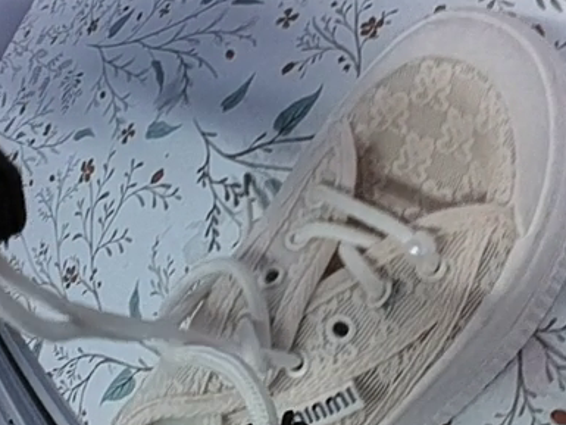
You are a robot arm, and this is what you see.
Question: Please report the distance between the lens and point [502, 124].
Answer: 0.133m

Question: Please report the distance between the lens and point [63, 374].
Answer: 0.287m

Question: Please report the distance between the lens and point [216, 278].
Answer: 0.157m

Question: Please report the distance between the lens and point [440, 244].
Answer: 0.137m

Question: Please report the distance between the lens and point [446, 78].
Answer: 0.149m

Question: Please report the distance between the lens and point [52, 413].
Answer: 0.287m

